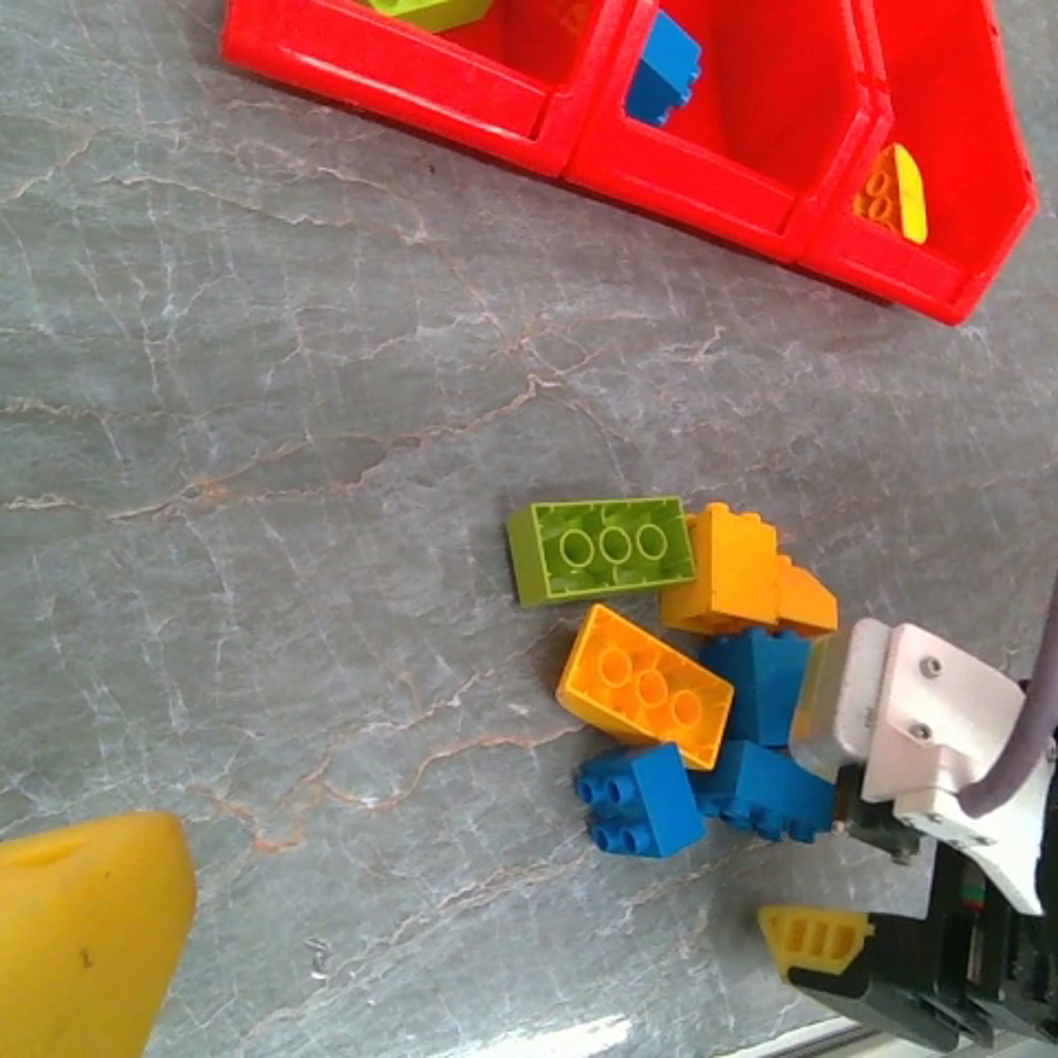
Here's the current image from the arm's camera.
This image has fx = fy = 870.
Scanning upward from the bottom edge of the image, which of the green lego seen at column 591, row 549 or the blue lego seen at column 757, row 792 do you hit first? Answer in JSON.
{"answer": "the blue lego"}
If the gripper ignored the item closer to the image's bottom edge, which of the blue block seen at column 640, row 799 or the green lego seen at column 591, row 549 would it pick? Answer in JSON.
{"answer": "the green lego"}
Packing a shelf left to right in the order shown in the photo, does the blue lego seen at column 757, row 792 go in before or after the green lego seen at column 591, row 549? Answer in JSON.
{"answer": "after"}
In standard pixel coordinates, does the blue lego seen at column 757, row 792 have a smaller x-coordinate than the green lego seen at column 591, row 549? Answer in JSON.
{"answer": "no"}
